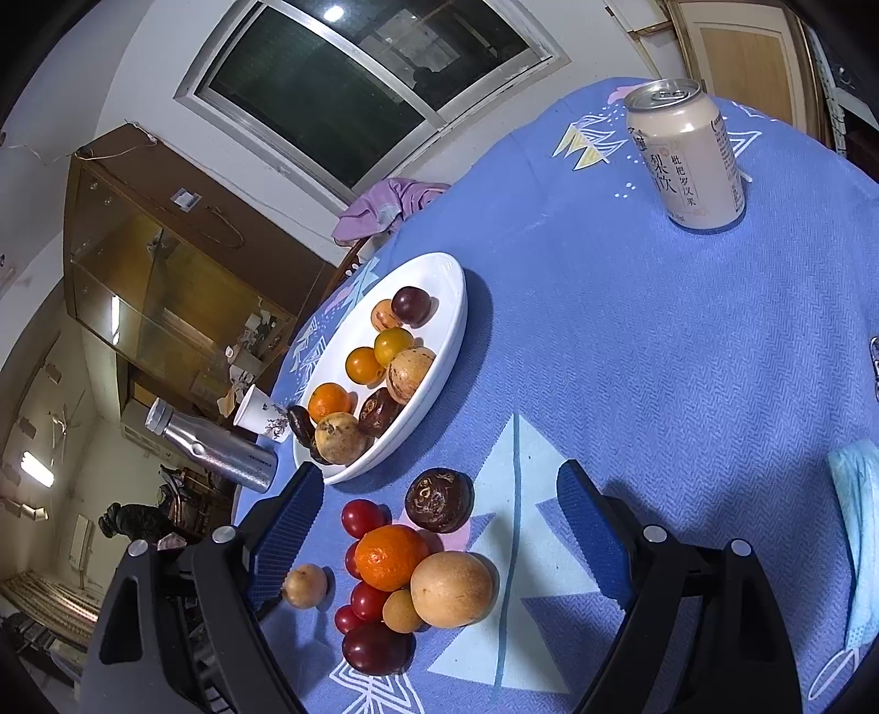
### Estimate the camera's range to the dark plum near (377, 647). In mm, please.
Around 146 mm.

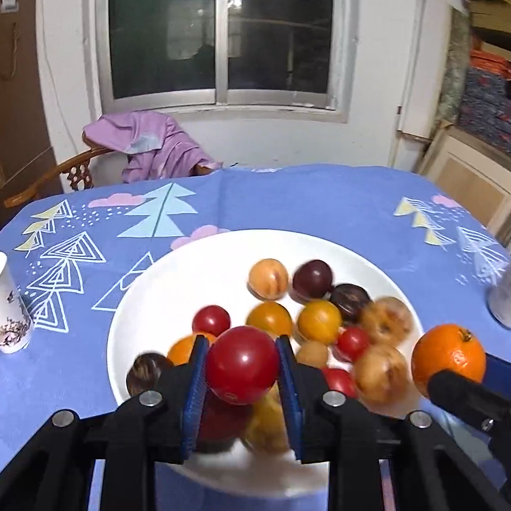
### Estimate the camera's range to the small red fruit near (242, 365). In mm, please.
Around 101 mm.

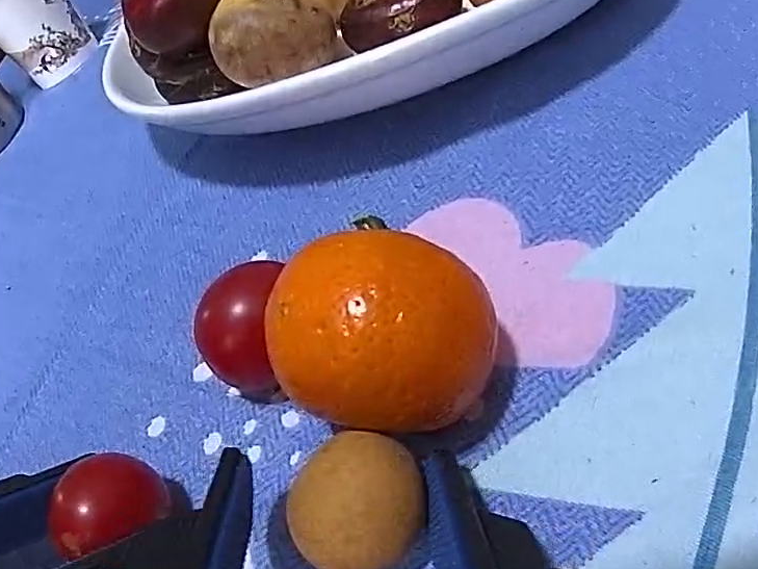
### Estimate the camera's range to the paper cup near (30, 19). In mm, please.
Around 353 mm.

